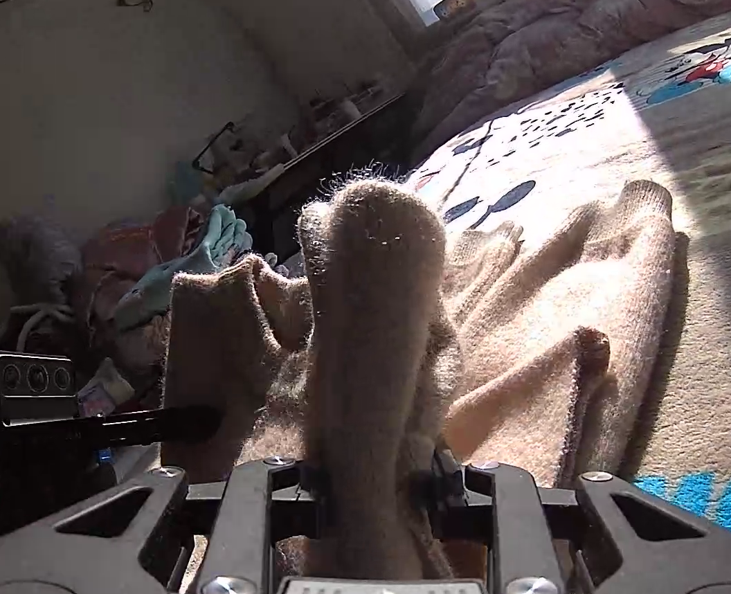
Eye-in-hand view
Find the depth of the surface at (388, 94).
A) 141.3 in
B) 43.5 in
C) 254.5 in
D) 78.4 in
D) 78.4 in
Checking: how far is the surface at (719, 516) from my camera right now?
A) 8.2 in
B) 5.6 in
B) 5.6 in
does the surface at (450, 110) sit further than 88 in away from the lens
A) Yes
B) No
B) No
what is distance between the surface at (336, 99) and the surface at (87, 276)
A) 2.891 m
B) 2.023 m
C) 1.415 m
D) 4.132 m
C) 1.415 m
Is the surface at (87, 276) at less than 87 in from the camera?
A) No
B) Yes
B) Yes
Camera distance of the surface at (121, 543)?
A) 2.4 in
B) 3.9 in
A) 2.4 in
